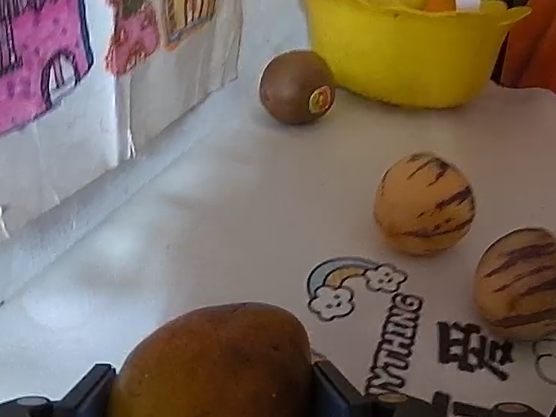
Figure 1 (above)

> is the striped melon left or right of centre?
right
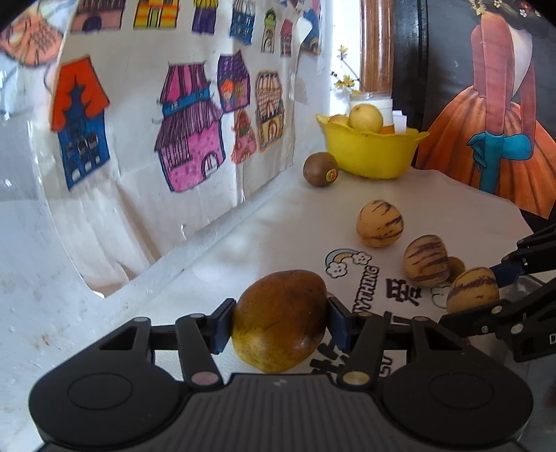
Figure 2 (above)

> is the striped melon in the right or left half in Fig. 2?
right
